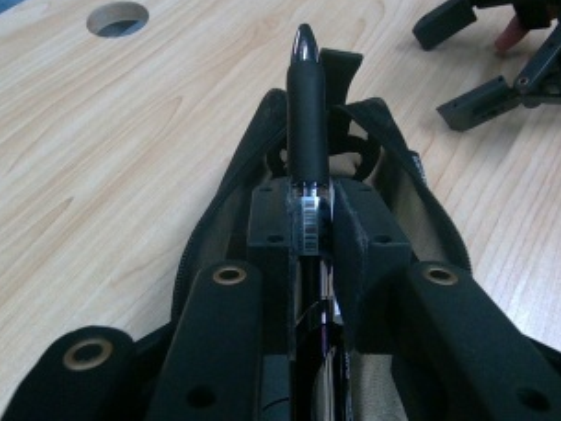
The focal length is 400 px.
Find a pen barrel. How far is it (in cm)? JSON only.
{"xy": [308, 133], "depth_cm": 11.3}
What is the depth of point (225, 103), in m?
0.269
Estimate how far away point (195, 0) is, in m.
0.334
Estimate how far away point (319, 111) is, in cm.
11.8
